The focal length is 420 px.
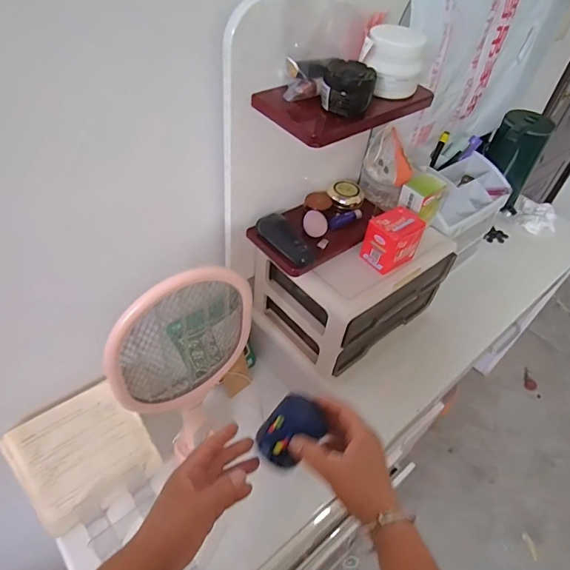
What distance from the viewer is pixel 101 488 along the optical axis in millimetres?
743

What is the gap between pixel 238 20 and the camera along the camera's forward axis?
0.500m

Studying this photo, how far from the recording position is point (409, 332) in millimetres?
896

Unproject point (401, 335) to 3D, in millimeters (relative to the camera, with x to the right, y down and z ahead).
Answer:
(246, 107, 890)

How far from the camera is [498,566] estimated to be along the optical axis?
1251 millimetres

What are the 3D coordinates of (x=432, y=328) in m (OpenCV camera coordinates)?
(0.319, 0.094, 0.912)

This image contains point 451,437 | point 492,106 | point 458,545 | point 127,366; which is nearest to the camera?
point 127,366

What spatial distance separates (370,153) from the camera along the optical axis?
31.06 inches

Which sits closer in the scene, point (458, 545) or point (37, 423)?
point (37, 423)

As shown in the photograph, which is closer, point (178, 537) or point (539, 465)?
point (178, 537)

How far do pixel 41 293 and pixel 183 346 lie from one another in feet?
0.991

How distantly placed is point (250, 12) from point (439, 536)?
4.913ft

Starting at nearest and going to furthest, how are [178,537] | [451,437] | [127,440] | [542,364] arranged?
[178,537], [127,440], [451,437], [542,364]

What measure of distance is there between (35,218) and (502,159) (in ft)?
3.762

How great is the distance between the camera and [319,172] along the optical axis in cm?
83.9

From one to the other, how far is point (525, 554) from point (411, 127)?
1.306 m

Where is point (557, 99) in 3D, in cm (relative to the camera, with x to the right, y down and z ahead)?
(96.5, -65.6, 149.3)

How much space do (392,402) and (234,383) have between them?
0.345 metres

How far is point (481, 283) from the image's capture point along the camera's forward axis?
3.465 ft

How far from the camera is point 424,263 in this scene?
78.5cm

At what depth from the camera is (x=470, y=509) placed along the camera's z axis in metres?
1.361

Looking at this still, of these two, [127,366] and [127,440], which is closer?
[127,366]

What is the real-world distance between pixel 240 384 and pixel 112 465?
0.307 metres
